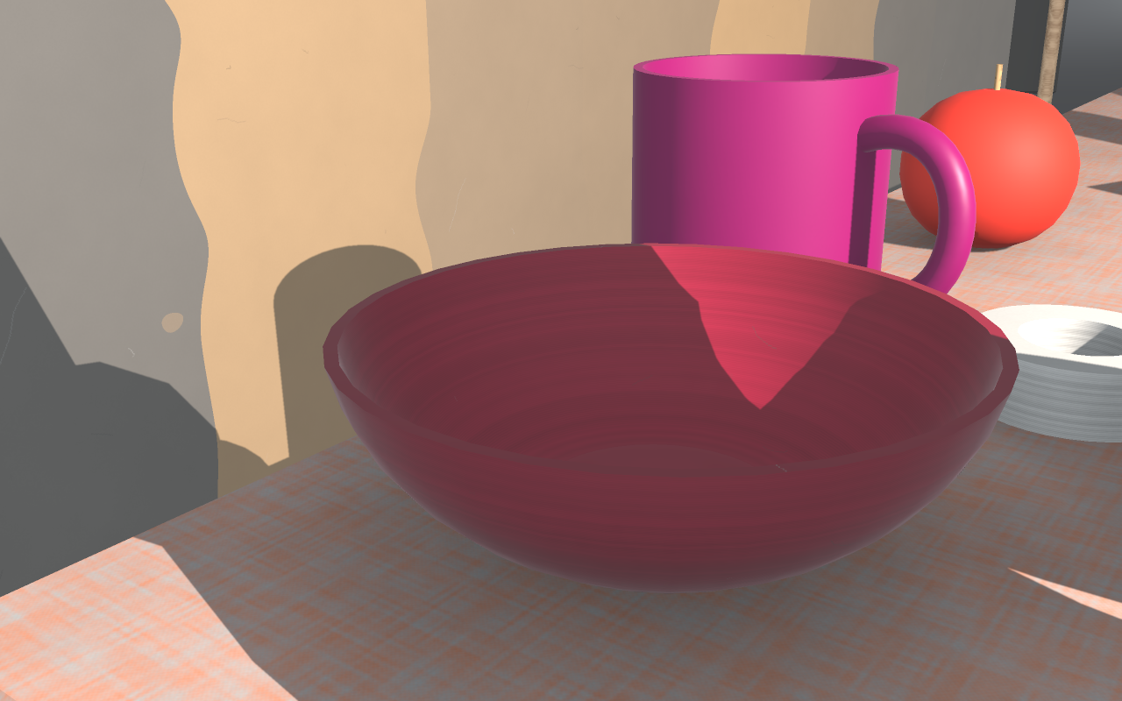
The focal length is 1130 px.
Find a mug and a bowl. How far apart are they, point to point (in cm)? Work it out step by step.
Mug: pixel (786, 159), depth ≈ 32.6 cm
Bowl: pixel (669, 400), depth ≈ 30.1 cm
Gap across the image ≈ 7.8 cm
Depth gap = 32.6 - 30.1 = 2.5 cm
Distance = √(gap across the image² + depth gap²) = √(7.8² + 2.5²) = 8.2 cm
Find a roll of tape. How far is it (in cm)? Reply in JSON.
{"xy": [1062, 378], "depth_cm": 29.3}
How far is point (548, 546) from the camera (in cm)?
19.7
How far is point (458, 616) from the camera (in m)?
0.22
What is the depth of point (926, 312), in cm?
26.8
